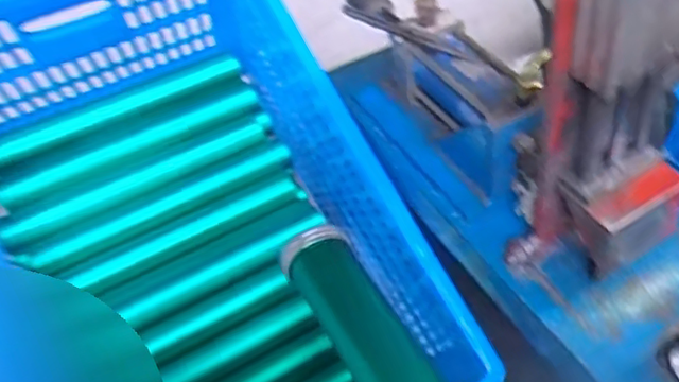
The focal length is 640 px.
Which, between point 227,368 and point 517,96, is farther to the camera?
point 227,368

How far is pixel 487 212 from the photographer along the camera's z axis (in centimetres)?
63.1

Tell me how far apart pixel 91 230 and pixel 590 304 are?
706 mm

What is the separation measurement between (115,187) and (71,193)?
0.192 ft

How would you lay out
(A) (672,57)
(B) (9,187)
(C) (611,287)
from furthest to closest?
(B) (9,187), (C) (611,287), (A) (672,57)

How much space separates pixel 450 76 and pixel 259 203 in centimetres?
41.2

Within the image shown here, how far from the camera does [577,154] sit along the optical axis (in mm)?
494

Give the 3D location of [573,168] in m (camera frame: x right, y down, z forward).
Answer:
(0.193, -0.019, 0.507)

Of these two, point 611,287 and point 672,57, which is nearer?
point 672,57

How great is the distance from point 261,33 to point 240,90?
10.9cm

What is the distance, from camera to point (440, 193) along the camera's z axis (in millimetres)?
662

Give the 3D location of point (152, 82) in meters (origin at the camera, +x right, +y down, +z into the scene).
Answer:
(-0.276, -0.166, 1.055)

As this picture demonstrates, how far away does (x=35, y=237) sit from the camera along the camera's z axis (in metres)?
0.968

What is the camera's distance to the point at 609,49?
401 mm

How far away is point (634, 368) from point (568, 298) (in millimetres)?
84

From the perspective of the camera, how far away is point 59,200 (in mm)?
1004

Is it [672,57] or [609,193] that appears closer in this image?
[672,57]

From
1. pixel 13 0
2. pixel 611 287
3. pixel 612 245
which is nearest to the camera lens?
pixel 612 245

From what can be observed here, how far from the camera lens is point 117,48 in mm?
972

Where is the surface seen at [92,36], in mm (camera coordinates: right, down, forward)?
(-312, -202, 914)

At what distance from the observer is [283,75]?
3.247 feet

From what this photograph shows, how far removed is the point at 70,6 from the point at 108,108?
22.0 cm

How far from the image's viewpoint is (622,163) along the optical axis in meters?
0.513
